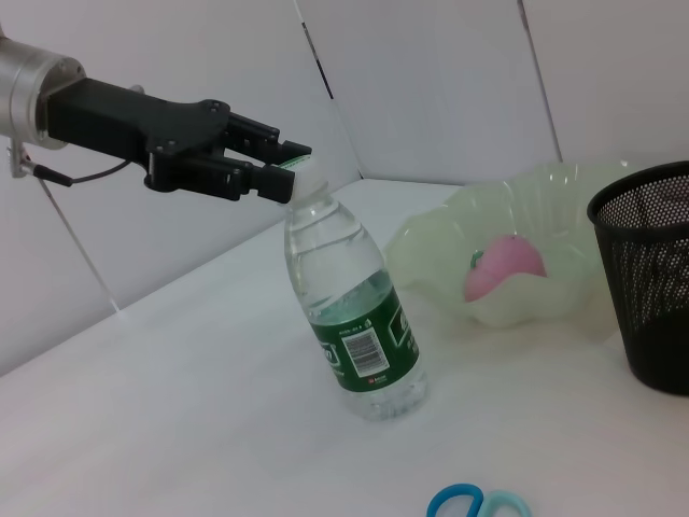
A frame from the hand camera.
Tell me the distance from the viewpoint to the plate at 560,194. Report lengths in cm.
roughly 57.5 cm

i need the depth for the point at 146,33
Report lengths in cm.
roughly 80.3 cm

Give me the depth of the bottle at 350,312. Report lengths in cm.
roughly 39.3 cm

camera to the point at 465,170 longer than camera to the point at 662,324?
yes

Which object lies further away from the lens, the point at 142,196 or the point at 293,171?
the point at 142,196

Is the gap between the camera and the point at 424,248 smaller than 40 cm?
no

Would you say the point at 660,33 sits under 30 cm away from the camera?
no

